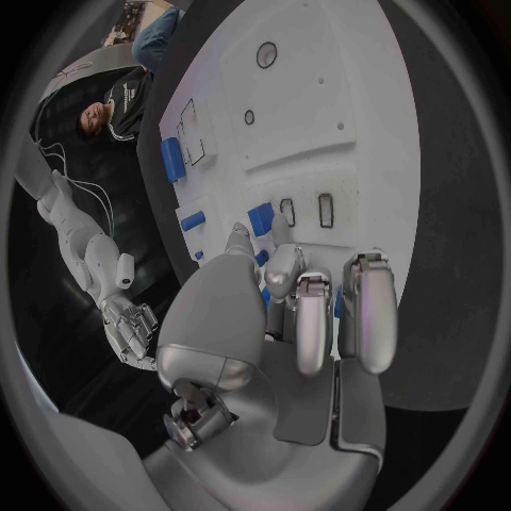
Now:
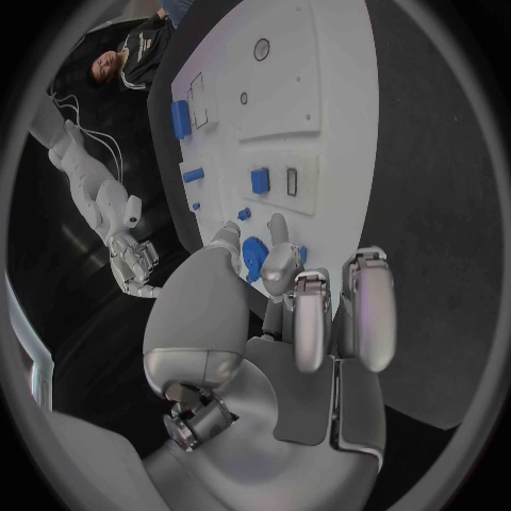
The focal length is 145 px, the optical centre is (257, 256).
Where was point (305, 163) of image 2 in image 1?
[342, 184]
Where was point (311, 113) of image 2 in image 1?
[344, 120]
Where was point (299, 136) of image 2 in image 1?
[328, 152]
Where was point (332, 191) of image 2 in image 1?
[376, 213]
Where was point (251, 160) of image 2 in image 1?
[266, 192]
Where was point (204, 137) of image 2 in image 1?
[202, 175]
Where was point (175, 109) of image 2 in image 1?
[165, 148]
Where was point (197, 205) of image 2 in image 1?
[200, 254]
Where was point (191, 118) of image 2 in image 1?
[184, 156]
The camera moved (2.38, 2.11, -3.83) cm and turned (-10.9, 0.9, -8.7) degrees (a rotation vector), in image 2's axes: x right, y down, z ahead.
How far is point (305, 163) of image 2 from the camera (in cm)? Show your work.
In image 1: (342, 184)
Lens distortion: too large to triangulate
Depth by eye ≈ 12.4 cm
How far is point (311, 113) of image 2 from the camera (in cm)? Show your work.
In image 1: (344, 120)
Lens distortion: too large to triangulate
Depth by eye ≈ 9.8 cm
